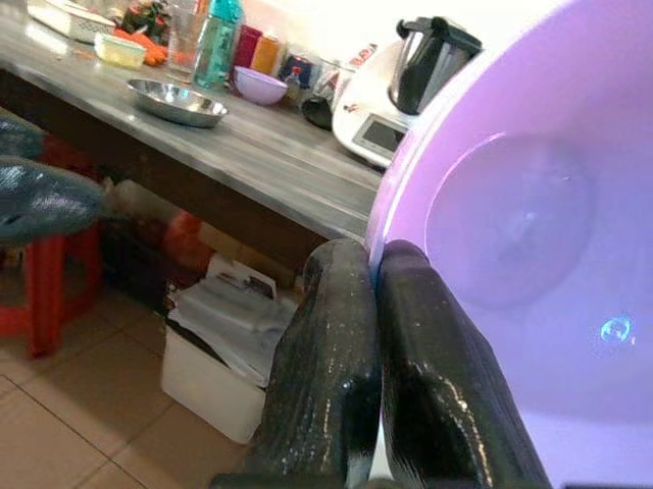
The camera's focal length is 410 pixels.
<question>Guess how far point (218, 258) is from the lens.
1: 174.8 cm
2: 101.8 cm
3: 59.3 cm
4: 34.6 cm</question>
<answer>2: 101.8 cm</answer>
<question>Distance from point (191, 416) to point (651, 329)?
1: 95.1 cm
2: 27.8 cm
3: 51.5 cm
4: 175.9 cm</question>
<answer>1: 95.1 cm</answer>
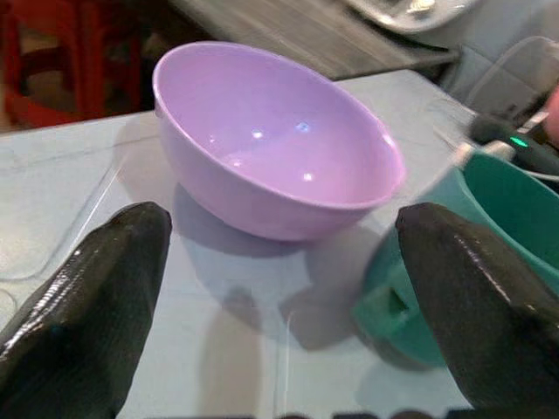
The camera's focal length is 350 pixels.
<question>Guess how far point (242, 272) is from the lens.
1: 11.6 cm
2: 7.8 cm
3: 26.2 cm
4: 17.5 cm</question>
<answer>4: 17.5 cm</answer>
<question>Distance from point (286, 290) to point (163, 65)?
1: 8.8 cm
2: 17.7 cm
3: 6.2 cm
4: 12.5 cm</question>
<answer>4: 12.5 cm</answer>
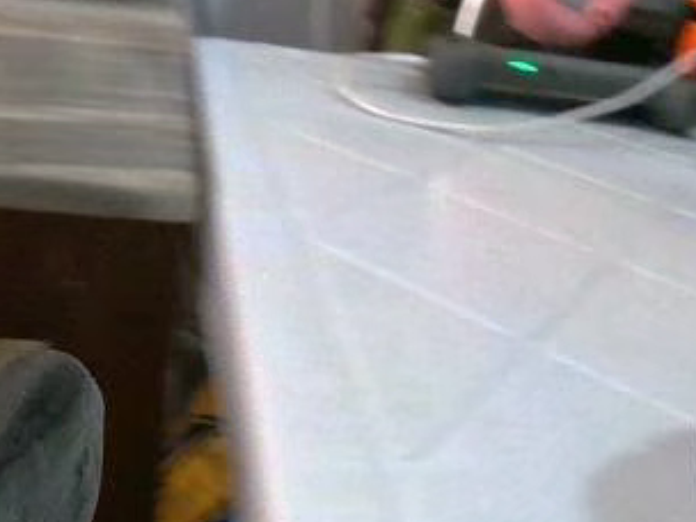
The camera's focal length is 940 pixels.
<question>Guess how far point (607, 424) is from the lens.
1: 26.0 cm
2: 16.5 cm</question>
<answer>1: 26.0 cm</answer>
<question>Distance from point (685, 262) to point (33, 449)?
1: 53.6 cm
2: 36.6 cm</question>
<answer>2: 36.6 cm</answer>
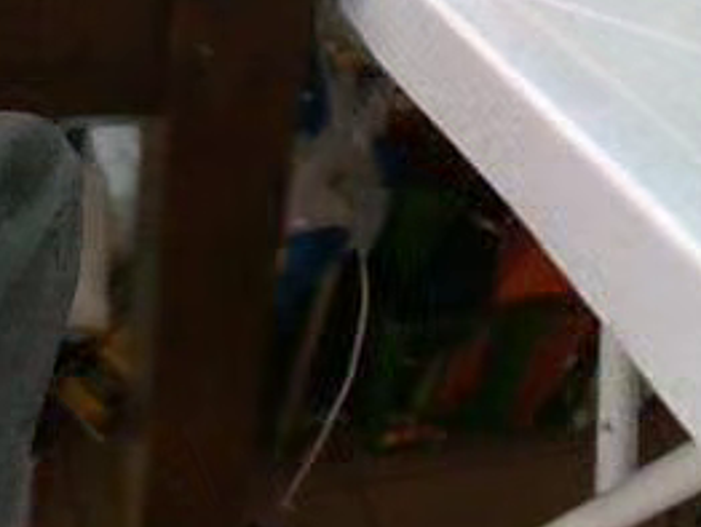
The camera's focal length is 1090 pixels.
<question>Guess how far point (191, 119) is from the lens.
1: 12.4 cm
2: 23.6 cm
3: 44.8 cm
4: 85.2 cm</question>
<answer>3: 44.8 cm</answer>
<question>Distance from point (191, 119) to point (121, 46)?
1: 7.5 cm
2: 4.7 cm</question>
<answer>2: 4.7 cm</answer>
